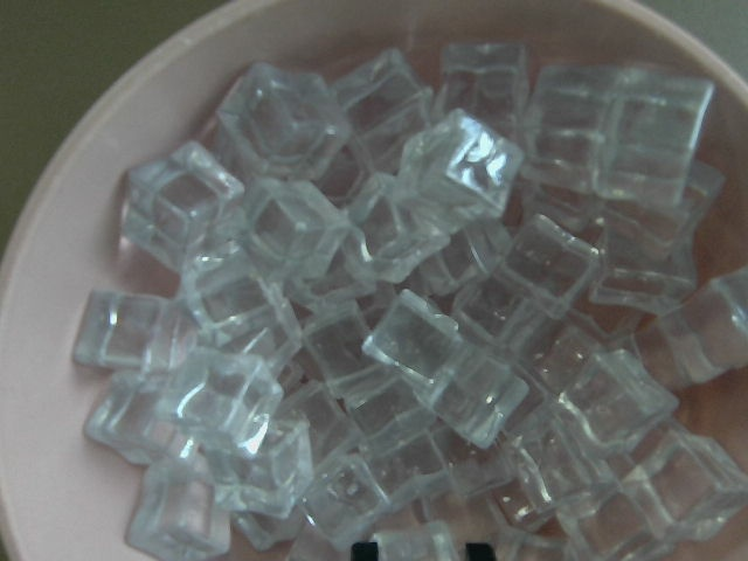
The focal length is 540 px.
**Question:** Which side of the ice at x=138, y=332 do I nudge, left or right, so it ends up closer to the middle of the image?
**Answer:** Left

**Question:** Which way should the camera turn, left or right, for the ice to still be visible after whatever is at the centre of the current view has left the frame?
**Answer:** Left

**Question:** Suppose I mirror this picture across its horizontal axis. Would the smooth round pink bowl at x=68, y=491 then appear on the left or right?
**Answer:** Left

